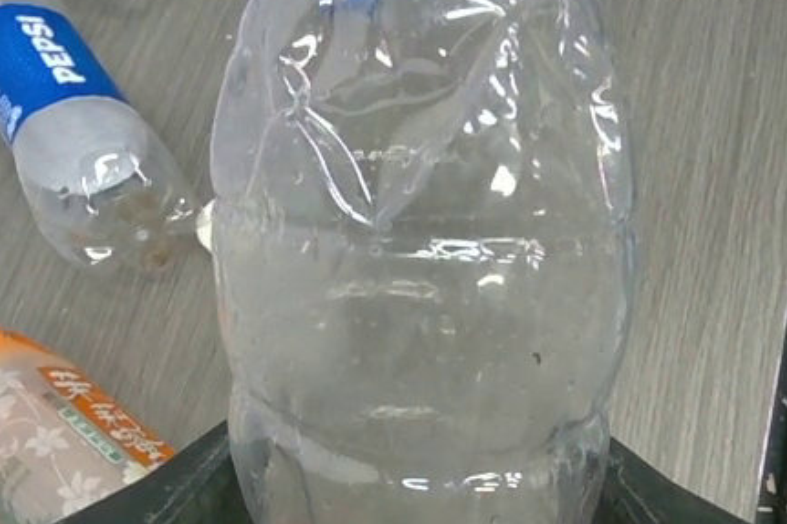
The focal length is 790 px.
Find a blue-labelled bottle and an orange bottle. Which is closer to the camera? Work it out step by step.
Blue-labelled bottle: at (106, 190), depth: about 31.5 cm
Orange bottle: at (31, 439), depth: about 27.6 cm
Comparison: 27.6 < 31.5
Closer: orange bottle
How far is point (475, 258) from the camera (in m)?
0.081
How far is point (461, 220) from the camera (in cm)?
8.1
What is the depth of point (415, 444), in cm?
8.6
